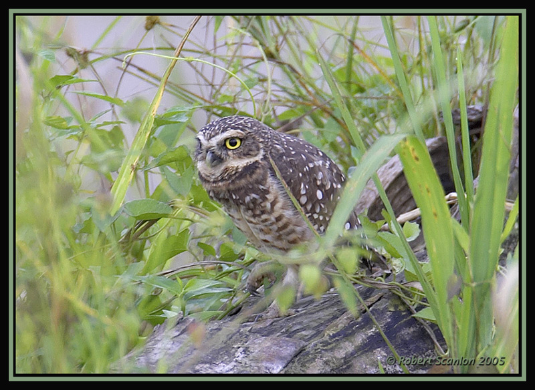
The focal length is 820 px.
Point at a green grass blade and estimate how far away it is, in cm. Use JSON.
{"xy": [493, 181], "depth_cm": 52.2}
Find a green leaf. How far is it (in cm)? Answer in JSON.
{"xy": [433, 224], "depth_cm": 52.0}
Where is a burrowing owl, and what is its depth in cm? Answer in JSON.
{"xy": [261, 185], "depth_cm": 71.8}
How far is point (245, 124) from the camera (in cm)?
72.9
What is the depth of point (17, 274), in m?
0.559
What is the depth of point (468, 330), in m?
0.546
